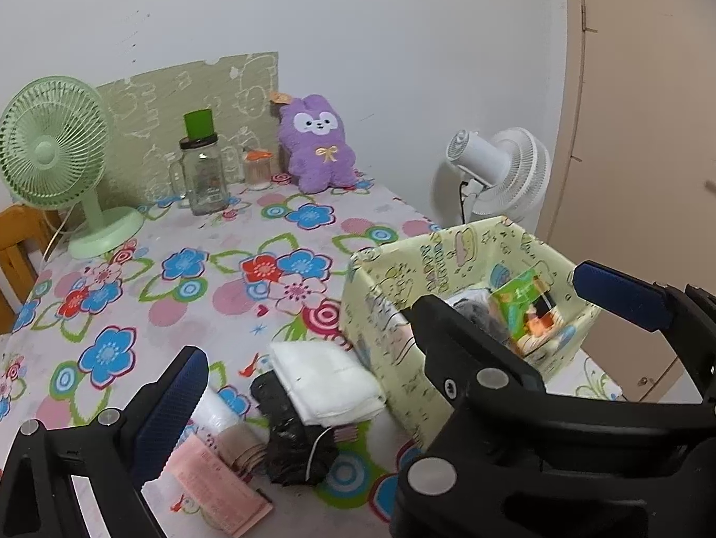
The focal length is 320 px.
Someone wants to drag the white floor fan to the purple plush. Do they drag it right or left in the picture? Format: JSON

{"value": "left"}

Is the purple plush too wide to go between the gripper's fingers at their full opening of 10 inches? Format: JSON

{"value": false}

Compared to the white floor fan, does the green lid lie to the left or the right in this wrist-camera image? Format: JSON

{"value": "left"}

Which way, closer to the camera or farther from it, must the green lid be carried to arrive at the white floor fan? Format: JSON

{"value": "farther"}

